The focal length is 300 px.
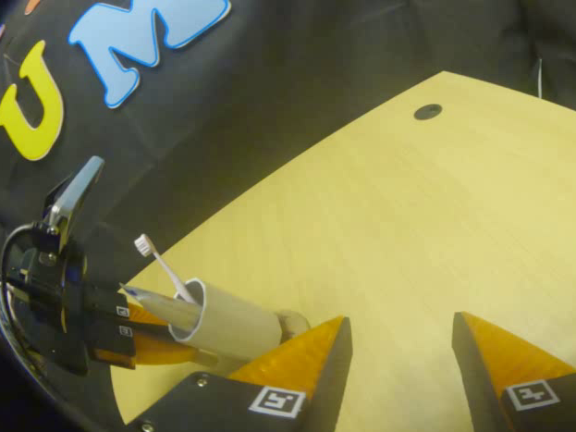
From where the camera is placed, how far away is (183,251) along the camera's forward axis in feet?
2.27

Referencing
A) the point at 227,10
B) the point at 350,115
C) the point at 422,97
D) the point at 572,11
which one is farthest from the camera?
the point at 350,115

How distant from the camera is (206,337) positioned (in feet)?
0.79

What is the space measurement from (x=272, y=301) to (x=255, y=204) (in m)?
0.28

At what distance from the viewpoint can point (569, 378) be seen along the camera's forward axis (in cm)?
4.9

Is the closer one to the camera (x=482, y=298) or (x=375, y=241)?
(x=482, y=298)

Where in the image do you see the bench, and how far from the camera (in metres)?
[506, 221], 0.245 metres

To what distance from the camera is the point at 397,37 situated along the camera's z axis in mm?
511

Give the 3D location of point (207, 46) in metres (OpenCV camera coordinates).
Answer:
(-0.200, -0.369, 0.504)

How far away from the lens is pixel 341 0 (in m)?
0.46

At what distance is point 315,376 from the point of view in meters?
0.10

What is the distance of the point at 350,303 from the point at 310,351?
0.21 m

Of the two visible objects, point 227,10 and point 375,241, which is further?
point 227,10

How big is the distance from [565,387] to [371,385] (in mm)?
217

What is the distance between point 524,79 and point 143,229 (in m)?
1.12

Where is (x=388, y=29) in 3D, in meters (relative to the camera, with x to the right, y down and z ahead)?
(0.180, -0.460, 0.497)

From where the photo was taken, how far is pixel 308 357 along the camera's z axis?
0.361 ft

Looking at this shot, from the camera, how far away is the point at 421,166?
1.276 feet
